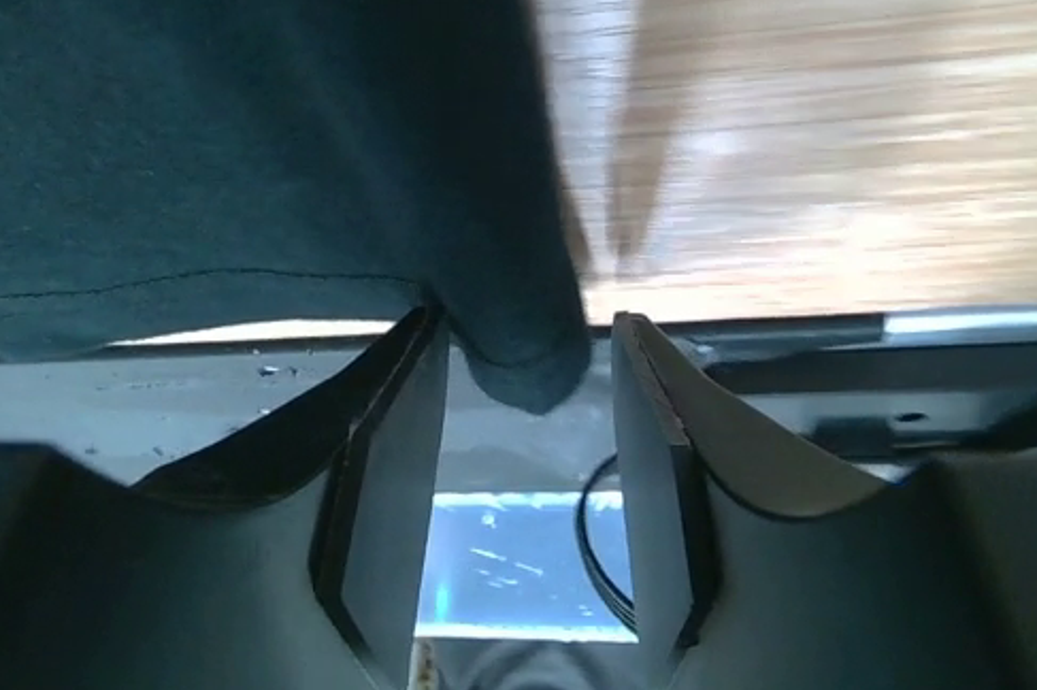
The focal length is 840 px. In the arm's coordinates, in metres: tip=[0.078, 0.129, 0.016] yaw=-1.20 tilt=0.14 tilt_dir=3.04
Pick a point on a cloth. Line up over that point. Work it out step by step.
Cloth: pixel (199, 43)
Going straight down, the gripper lands at: (525, 311)
Offset right in the image ≈ -0.039 m
Offset up in the image ≈ 0.061 m
Image right, in the arm's axes = (cos(yaw), sin(yaw)) = (cos(-1.20), sin(-1.20)) = (0.362, -0.932)
Image up, in the arm's axes = (-sin(yaw), cos(yaw)) = (0.932, 0.362)
Move = offset right * image right + offset up * image up = -0.039 * (0.362, -0.932) + 0.061 * (0.932, 0.362) = (0.043, 0.058) m
New position = tip + move = (0.078, 0.129) + (0.043, 0.058) = (0.121, 0.187) m
Length of the move = sqrt(0.043^2 + 0.058^2) = 0.072 m
Lined up already (within 0.02 m)? 0.072 >= 0.02, so no
